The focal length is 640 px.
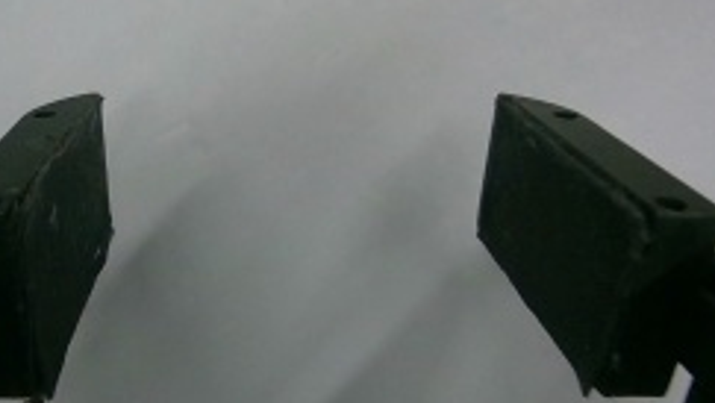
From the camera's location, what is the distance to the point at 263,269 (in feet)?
0.391

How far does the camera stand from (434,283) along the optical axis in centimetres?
12.3

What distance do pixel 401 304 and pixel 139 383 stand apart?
0.049m

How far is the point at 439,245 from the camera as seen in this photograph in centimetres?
12.6

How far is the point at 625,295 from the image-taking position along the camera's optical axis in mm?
78

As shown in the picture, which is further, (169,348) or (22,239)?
(169,348)

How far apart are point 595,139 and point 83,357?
9.1cm

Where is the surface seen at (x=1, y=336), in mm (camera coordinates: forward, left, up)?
(69, 41, -16)

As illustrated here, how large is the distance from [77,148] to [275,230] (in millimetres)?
46

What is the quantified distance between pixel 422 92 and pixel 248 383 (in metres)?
0.067

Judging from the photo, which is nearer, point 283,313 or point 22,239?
point 22,239

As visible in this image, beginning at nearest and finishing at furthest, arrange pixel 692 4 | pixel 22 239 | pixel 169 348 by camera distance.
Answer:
pixel 22 239, pixel 169 348, pixel 692 4

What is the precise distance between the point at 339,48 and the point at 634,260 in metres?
0.079

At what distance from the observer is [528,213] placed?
0.096 m

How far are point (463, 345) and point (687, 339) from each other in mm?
45

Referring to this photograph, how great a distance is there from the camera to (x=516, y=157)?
0.323 feet

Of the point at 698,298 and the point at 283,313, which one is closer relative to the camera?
the point at 698,298

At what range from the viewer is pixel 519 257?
9.8cm

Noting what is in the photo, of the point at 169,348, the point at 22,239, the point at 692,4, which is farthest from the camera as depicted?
the point at 692,4

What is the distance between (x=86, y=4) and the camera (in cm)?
13.2

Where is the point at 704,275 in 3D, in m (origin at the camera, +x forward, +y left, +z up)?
(0.078, -0.038, -0.008)

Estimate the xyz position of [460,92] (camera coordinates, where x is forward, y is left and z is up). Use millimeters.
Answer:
(136, -21, 23)

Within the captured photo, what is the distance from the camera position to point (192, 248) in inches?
4.67
